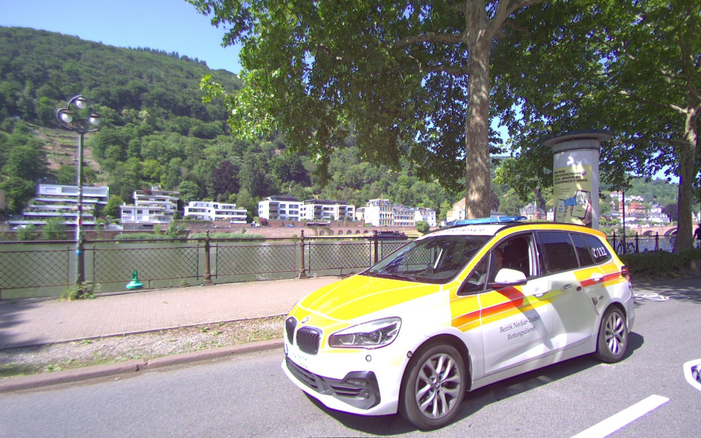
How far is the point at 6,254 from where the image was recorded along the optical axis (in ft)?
23.0

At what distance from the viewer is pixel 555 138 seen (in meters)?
11.5

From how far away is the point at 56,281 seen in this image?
7371 millimetres

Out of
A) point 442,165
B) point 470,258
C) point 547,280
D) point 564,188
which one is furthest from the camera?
point 442,165

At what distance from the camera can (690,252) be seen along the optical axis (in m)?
14.0

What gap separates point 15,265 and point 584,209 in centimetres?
1406

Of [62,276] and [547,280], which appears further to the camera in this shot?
[62,276]

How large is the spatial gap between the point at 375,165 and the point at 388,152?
14.5 ft

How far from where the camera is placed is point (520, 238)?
150 inches

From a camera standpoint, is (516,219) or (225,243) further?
(225,243)

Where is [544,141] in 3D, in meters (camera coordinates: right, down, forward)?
(6.28, -2.54, 11.78)

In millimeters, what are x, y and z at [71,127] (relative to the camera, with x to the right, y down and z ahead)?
(-5584, -1793, 7125)

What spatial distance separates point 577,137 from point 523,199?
13.4 metres

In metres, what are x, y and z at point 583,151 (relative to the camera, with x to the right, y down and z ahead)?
(6.86, -2.02, 10.71)

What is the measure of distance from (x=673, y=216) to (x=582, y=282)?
1670 cm

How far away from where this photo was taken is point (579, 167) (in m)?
10.7

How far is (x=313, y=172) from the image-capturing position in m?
10.7

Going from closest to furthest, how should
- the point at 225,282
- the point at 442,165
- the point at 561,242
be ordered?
the point at 561,242 → the point at 225,282 → the point at 442,165

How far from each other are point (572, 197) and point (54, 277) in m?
13.3

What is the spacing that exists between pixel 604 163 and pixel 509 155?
17.1ft

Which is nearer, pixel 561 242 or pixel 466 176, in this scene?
pixel 561 242

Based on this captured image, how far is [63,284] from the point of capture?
7.21 m

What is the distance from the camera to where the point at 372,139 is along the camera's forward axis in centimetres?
873
